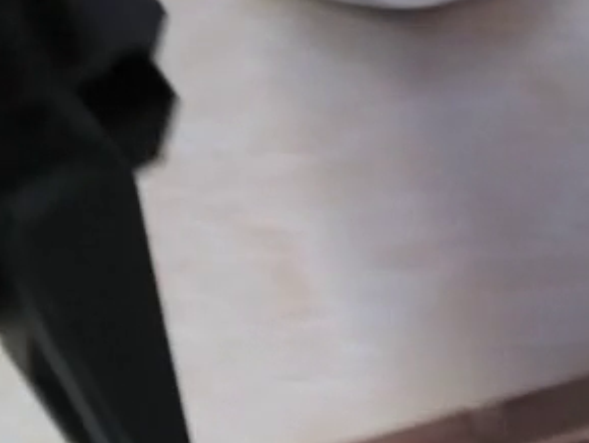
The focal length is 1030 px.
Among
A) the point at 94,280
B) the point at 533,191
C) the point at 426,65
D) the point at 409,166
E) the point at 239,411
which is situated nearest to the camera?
the point at 94,280

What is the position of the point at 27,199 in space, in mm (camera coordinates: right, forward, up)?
(-36, 137, 3)

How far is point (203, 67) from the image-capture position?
0.49 meters

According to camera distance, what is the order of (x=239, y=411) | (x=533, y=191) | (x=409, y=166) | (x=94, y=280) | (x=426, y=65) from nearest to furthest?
(x=94, y=280), (x=239, y=411), (x=533, y=191), (x=409, y=166), (x=426, y=65)

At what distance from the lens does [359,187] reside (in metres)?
0.41

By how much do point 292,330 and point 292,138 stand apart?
0.319ft

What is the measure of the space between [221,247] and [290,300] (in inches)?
1.68

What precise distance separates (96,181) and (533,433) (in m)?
0.20

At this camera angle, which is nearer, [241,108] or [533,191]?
[533,191]

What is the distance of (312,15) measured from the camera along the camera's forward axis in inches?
19.22

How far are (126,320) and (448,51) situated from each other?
330 millimetres

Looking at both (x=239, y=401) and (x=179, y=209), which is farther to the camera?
(x=179, y=209)

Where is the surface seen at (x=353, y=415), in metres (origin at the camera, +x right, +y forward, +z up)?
(0.020, 0.349, -0.066)

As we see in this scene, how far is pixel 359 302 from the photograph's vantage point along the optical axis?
1.238ft

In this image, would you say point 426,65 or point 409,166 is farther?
point 426,65

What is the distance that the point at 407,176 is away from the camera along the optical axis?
409 millimetres

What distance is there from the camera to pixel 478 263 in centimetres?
37.3

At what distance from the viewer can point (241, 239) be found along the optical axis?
1.354 feet

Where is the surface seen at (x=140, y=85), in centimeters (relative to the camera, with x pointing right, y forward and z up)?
(-2.6, 17.1, 2.3)

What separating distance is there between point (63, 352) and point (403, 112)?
30.9 cm

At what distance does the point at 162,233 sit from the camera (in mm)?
428

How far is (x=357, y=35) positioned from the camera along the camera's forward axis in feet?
1.54

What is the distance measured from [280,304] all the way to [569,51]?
16.4cm
